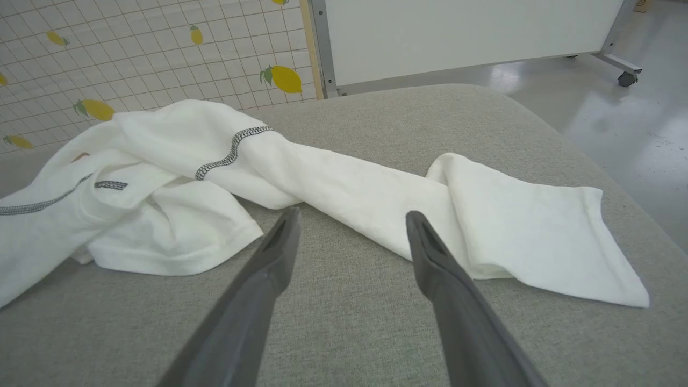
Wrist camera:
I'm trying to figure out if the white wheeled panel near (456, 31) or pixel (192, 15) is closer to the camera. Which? Pixel (192, 15).
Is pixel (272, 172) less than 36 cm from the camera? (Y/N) Y.
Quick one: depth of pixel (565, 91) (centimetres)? 102.1 cm.
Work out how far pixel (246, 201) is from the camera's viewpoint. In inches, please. 9.0 in.
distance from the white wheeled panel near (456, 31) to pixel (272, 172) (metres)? 1.037 m.
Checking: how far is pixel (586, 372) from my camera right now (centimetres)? 13.9 cm.
